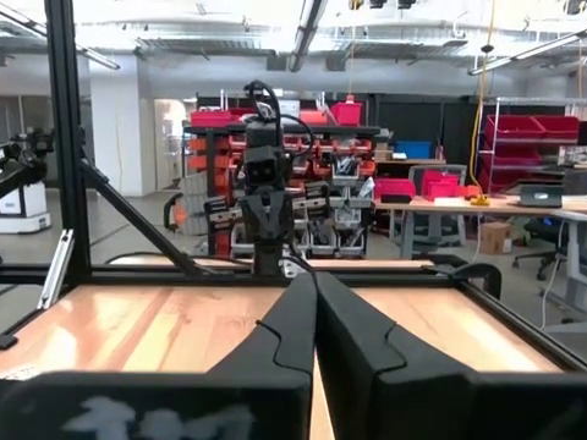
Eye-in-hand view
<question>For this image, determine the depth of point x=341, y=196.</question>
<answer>7.7 ft</answer>
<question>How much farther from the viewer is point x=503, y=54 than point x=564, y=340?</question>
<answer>8.3 ft</answer>
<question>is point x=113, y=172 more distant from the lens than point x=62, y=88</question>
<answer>yes</answer>
